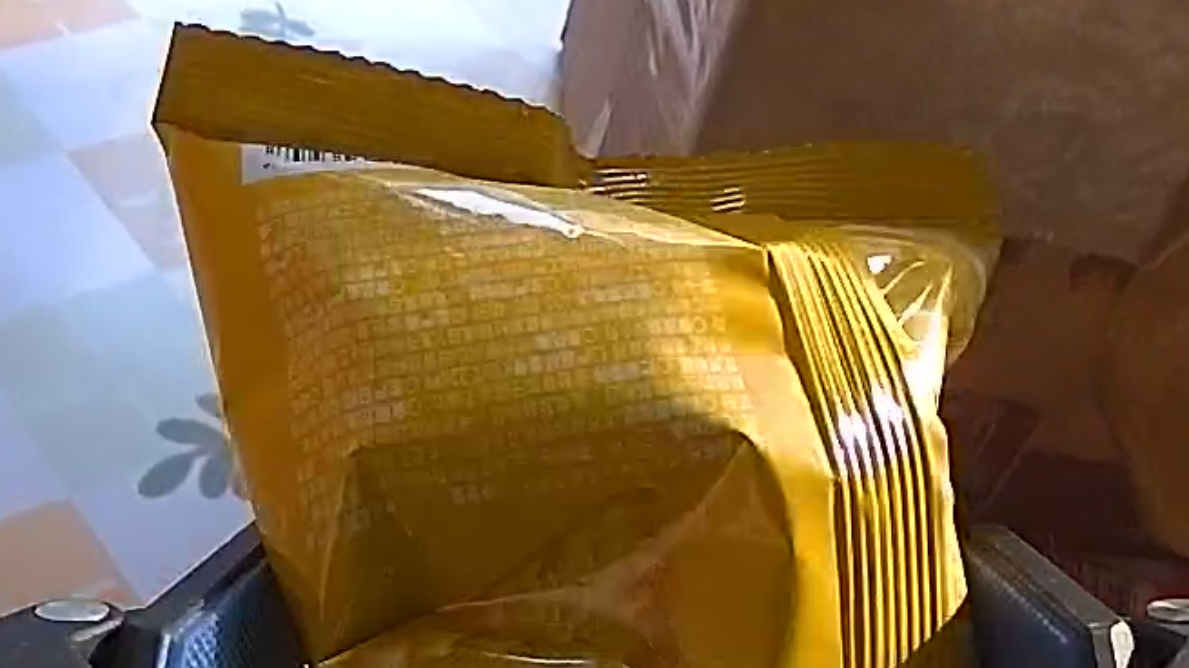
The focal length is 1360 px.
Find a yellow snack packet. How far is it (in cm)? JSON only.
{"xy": [596, 481], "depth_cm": 12.0}
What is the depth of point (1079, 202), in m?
0.26
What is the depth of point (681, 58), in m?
0.27
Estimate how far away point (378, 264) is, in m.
0.13
